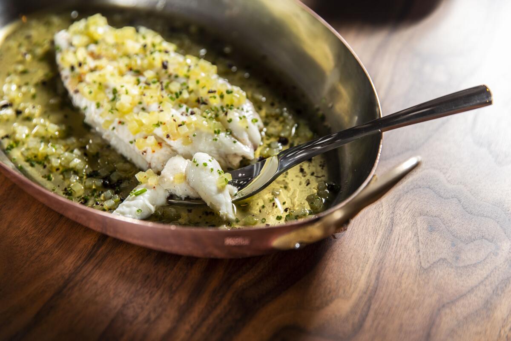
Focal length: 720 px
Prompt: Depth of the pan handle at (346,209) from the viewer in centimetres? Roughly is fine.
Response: 35

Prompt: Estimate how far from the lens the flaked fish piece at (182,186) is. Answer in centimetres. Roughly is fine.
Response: 40

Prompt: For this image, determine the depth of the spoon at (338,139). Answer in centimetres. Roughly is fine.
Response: 40

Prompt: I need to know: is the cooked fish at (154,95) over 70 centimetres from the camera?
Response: nope

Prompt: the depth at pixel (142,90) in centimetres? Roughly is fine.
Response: 44

